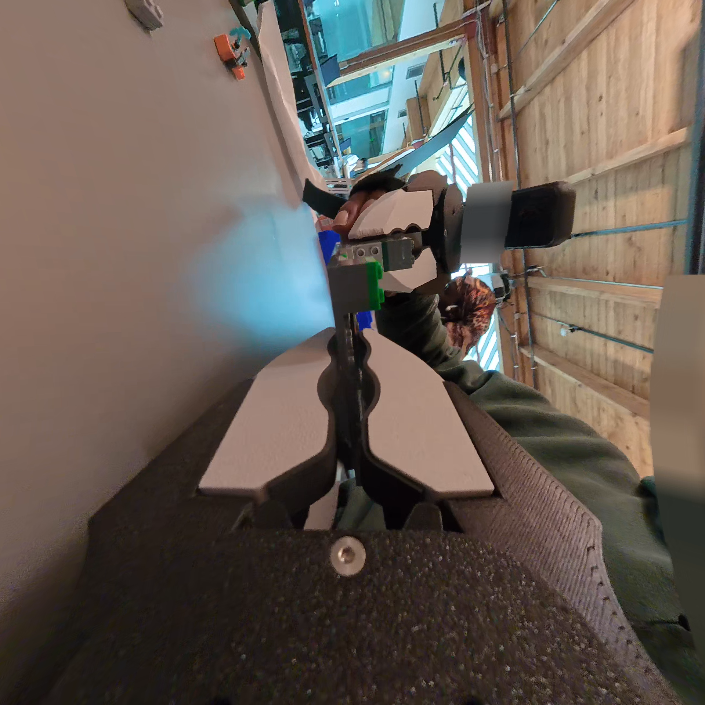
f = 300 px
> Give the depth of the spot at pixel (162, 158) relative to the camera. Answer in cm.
Roughly 15.3 centimetres
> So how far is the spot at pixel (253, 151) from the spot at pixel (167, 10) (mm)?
Roughly 121 millimetres
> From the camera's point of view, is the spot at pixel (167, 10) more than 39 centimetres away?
No
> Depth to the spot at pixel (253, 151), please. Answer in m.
Roughly 0.314 metres
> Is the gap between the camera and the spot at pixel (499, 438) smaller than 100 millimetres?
Yes
